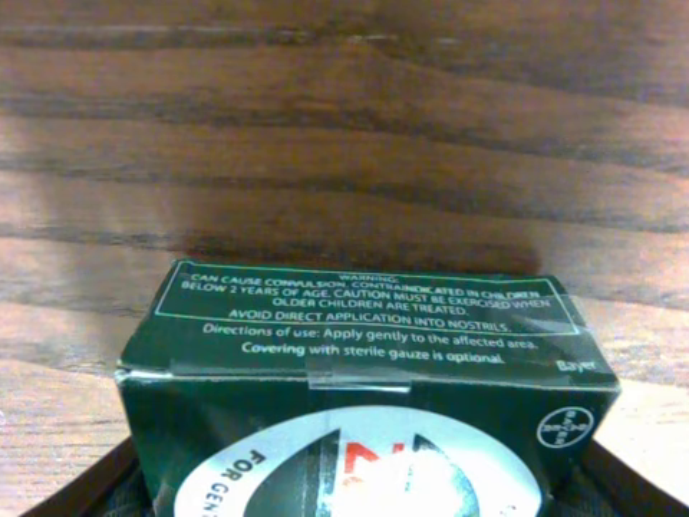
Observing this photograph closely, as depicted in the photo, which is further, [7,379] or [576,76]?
[7,379]

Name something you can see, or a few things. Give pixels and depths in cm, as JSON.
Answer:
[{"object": "dark green box", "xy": [361, 358], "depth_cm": 6.0}]

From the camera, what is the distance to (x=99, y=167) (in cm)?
6.9

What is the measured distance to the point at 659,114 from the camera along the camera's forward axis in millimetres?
67

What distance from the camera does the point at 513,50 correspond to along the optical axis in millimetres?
62

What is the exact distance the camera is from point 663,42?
0.06 meters

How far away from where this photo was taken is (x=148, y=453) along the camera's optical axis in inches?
2.43

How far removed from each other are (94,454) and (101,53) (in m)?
0.09

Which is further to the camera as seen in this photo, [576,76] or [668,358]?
[668,358]

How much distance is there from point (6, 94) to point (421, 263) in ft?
0.21

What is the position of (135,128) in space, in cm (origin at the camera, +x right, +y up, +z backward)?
(-3.0, 1.8, -6.6)

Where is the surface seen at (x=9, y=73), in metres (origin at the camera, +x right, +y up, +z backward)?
(-0.045, 0.025, -0.061)

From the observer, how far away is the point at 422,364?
60 millimetres

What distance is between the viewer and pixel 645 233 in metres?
0.08

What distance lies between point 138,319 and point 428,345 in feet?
0.17

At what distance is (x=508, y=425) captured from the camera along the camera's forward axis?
0.06 m
